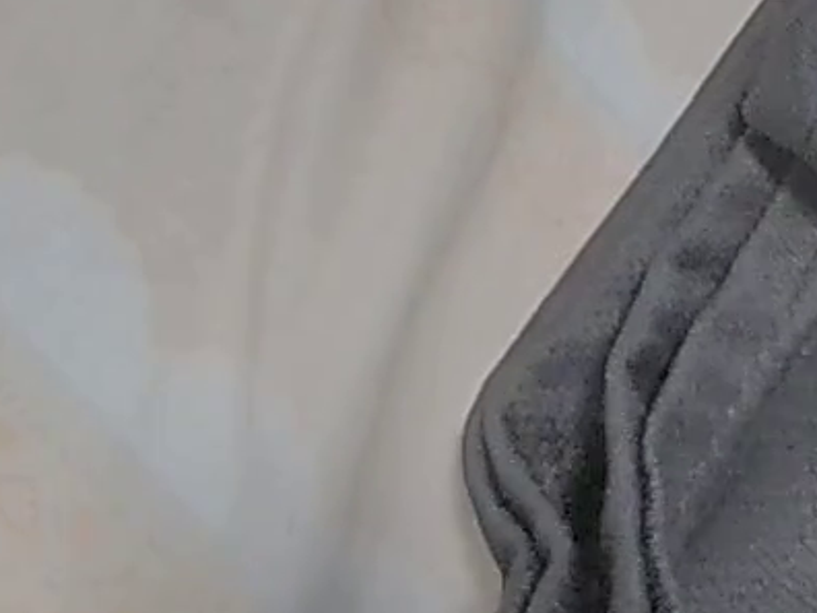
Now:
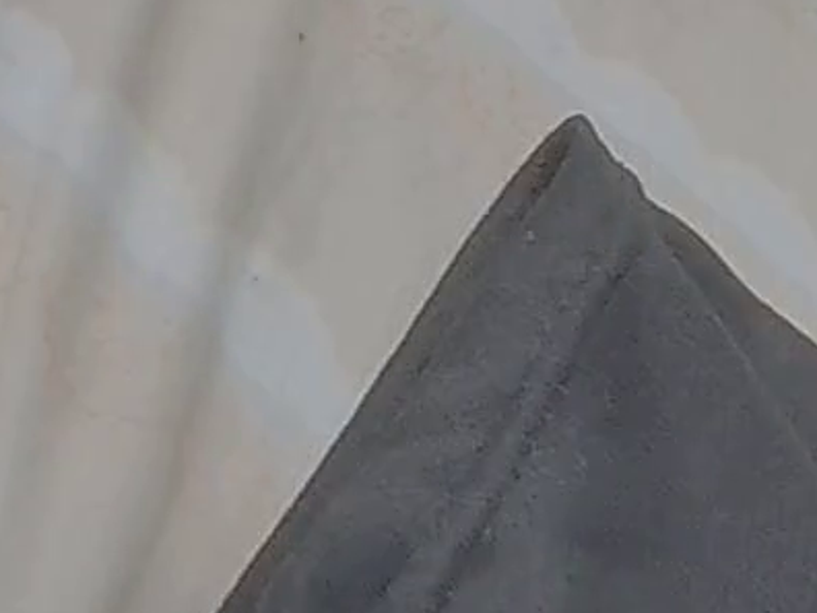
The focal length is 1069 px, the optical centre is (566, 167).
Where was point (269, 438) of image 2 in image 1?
[588, 112]
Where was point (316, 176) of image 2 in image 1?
out of view
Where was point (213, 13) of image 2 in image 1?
out of view
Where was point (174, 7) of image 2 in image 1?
out of view
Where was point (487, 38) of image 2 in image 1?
out of view
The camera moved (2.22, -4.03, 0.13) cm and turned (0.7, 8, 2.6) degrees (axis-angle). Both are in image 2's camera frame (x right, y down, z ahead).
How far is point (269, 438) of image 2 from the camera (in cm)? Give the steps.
Same point in image 1: (588, 112)
Lens distortion: too large to triangulate
Depth ~ 13.4 cm
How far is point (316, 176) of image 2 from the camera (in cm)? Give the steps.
Same point in image 1: out of view, so can't triangulate
Depth ~ 15.7 cm
